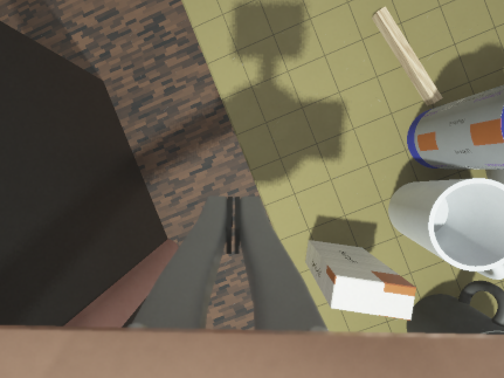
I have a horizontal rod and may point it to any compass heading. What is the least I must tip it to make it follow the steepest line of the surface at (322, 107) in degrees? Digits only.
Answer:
0
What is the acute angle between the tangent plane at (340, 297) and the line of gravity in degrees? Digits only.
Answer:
90
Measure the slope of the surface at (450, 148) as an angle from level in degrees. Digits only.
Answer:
90
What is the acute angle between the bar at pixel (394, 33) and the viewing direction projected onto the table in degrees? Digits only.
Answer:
36
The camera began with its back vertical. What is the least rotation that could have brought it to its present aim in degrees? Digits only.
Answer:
86
